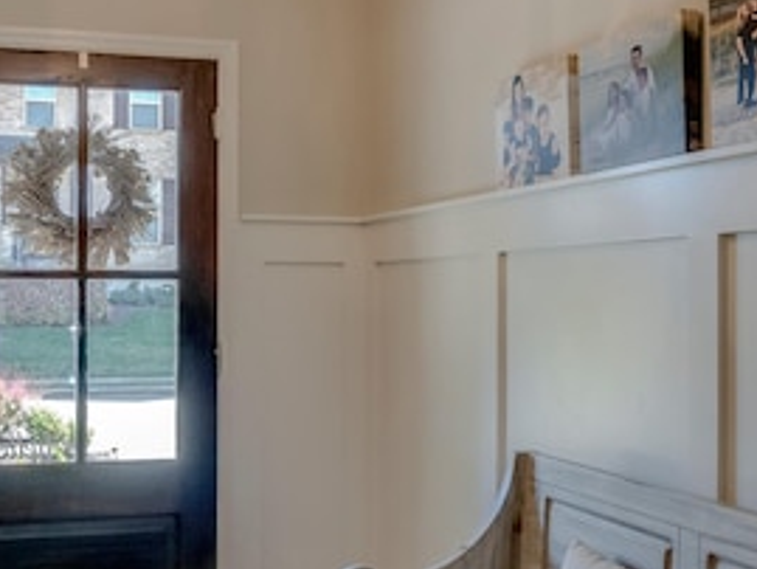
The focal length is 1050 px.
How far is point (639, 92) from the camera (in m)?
2.23
